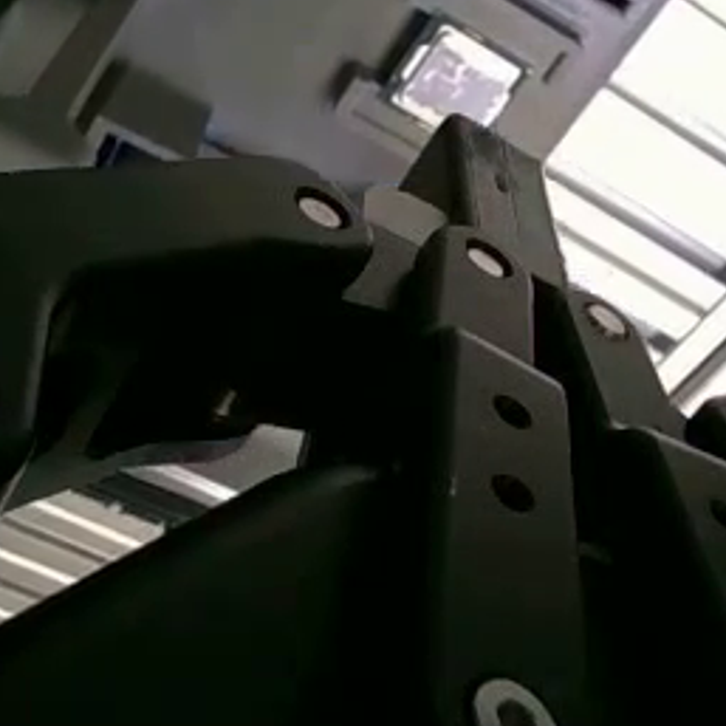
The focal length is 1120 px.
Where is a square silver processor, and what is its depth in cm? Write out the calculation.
Pixel: (453, 72)
Opposite edges: (407, 55), (502, 111)
Apparent span = sqrt((502 - 407)^2 + (111 - 55)^2) = 110 px
True span ≈ 3.6 cm
Distance from the camera = focal length * true span / apparent span = 1120 * 3.6 / 110 = 36.7 cm
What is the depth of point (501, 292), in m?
0.116
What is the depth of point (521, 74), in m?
0.359
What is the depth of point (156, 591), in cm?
6.9
